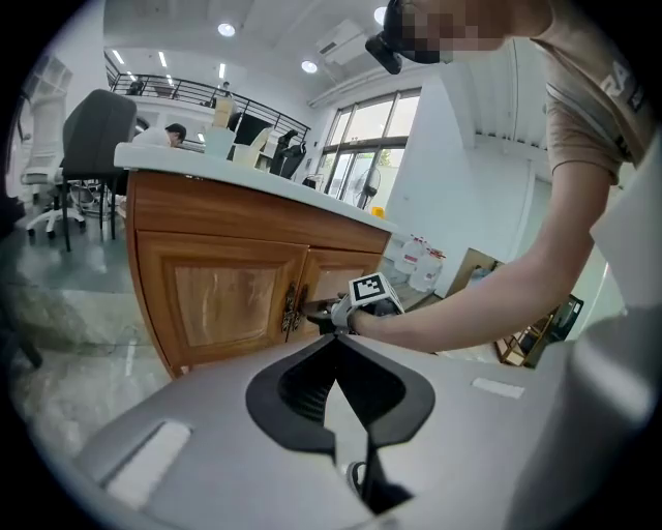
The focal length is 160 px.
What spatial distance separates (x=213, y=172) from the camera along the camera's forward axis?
13.7cm

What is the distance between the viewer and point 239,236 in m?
0.203

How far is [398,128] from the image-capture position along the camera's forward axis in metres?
2.925

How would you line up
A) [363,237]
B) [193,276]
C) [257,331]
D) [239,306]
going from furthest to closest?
[363,237] → [257,331] → [239,306] → [193,276]

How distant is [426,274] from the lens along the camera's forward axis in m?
1.716

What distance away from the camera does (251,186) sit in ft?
0.566

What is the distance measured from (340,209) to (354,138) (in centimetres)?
511.2

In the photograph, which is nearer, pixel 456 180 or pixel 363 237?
pixel 363 237

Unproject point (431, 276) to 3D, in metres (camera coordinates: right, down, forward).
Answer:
(1.230, 0.208, 1.729)

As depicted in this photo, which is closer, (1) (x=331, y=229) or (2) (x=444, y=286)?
(1) (x=331, y=229)

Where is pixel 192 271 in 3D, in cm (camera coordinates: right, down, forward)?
(-20.0, 1.7, 17.9)

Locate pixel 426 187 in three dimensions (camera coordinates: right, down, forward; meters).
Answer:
(1.650, -1.265, 2.338)

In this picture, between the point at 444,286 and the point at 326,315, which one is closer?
the point at 326,315

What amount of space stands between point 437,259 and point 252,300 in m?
2.057

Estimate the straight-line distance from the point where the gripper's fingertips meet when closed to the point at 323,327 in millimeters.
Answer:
225

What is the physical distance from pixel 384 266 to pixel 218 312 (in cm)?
211.6

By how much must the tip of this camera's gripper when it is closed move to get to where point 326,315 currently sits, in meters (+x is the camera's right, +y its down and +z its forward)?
(-0.019, 0.051, 0.176)

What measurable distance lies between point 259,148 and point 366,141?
4.363 meters

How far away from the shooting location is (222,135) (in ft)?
0.970

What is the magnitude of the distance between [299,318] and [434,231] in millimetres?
2671

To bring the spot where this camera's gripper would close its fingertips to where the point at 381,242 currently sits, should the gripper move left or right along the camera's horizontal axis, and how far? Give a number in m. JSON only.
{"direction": "right", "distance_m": 0.137}

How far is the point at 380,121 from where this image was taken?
325.7cm

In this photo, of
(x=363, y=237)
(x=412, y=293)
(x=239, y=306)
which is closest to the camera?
(x=239, y=306)

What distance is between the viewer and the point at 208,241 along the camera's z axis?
178 mm

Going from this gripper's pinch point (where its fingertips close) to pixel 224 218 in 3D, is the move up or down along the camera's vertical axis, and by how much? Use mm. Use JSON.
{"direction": "up", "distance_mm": 108}

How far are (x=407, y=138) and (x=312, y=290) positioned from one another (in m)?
4.053

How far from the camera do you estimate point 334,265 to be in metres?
0.365
